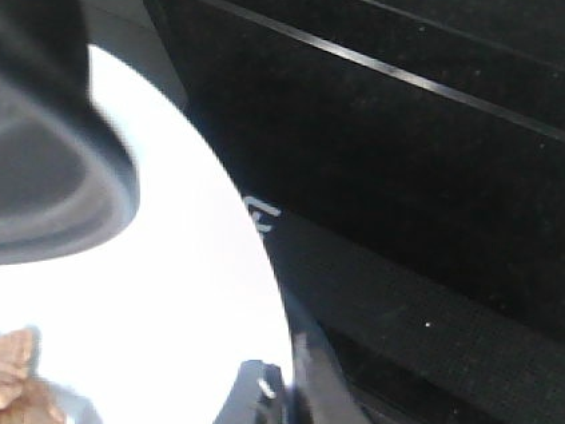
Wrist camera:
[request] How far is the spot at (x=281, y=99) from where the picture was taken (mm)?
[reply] The spot at (x=281, y=99) sits about 226mm away.
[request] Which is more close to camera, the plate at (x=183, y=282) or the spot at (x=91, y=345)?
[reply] The plate at (x=183, y=282) is closer.
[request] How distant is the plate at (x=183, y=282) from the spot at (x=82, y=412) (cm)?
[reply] Roughly 5.3cm in a straight line.
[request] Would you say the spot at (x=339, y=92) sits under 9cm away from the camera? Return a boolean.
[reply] False
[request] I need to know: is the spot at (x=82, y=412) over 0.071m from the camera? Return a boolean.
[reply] True
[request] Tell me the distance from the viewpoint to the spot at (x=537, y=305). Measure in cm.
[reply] About 19.0cm.
